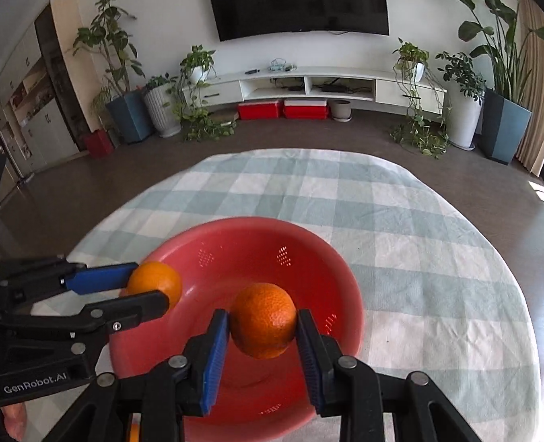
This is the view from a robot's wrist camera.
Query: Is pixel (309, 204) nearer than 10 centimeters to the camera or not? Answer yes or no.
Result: no
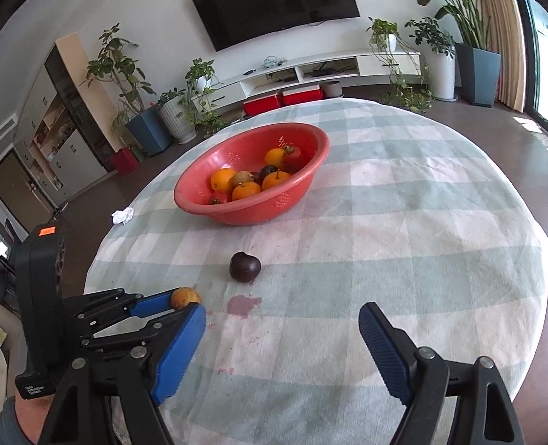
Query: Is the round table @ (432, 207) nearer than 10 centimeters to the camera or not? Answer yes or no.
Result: no
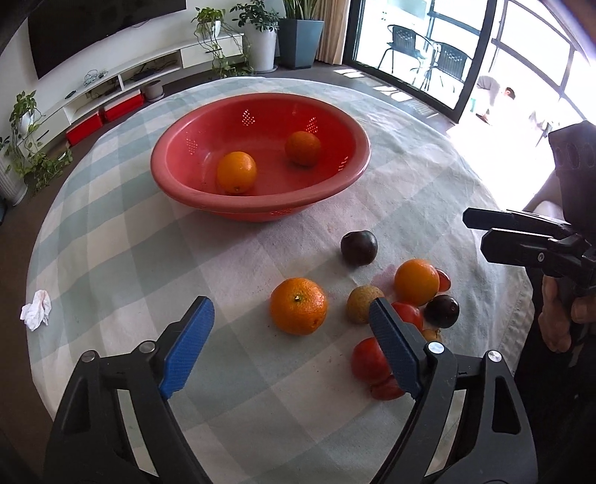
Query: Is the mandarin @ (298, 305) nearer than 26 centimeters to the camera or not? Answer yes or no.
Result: yes
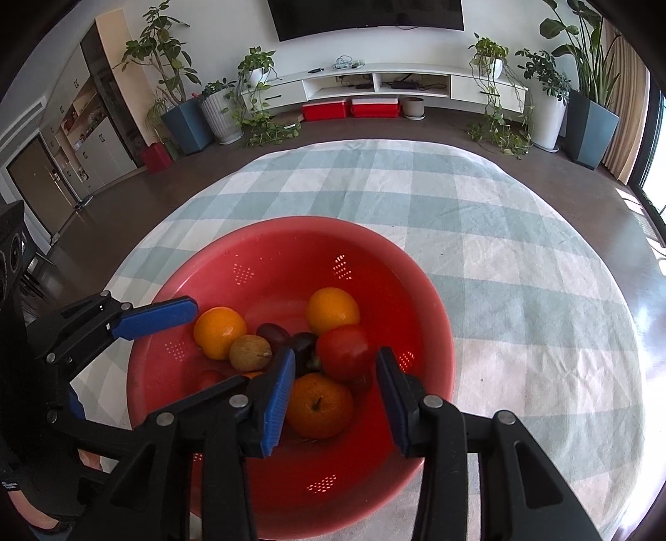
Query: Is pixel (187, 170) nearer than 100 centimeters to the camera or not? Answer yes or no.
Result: no
